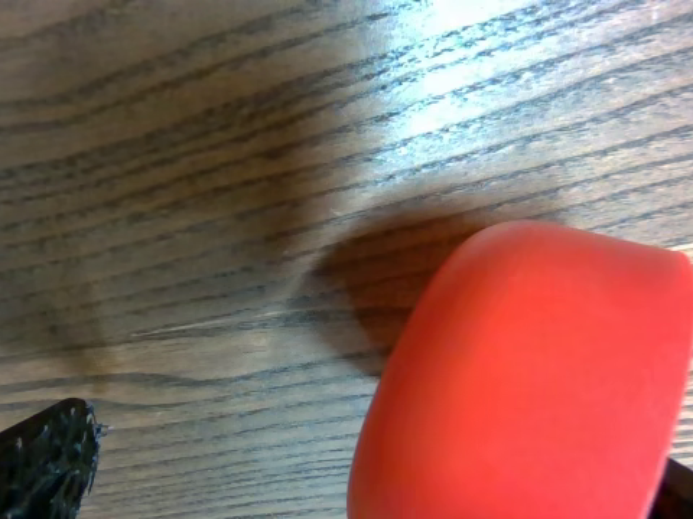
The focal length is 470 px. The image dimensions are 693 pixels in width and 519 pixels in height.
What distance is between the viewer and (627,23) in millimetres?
84

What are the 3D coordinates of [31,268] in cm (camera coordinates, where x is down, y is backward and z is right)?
(0.2, -9.1, -6.4)

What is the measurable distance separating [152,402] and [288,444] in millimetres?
33

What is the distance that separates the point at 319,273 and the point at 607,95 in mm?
64

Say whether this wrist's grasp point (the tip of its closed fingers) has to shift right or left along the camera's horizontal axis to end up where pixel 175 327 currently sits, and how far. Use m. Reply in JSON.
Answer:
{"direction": "left", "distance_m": 0.031}

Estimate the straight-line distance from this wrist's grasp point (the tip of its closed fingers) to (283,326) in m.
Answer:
0.022

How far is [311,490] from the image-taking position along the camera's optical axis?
0.119 metres

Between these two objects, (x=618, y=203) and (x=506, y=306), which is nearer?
(x=506, y=306)

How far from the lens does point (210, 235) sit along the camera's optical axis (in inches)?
3.61

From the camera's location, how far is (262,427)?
4.33 inches

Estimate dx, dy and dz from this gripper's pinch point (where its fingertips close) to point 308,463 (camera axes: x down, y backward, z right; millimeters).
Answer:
(17, -20, -4)

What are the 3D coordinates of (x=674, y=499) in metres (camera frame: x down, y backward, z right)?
(0.032, -0.065, 0.044)

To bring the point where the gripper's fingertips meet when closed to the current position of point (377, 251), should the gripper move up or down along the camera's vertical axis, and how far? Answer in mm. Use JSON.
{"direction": "up", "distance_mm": 35}

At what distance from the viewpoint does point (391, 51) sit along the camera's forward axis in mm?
83

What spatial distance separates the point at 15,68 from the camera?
0.255 ft

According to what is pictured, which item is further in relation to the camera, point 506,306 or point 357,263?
point 357,263

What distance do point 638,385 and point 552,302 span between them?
0.58 inches

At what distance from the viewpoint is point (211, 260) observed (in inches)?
3.69

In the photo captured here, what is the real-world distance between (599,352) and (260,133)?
65 millimetres

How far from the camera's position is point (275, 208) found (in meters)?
0.091

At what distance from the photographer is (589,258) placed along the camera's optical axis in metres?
0.073

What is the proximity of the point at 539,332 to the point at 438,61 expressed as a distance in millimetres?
50

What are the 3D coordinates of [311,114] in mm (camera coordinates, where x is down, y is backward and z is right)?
(-26, -85, -7)

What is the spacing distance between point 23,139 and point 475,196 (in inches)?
3.36
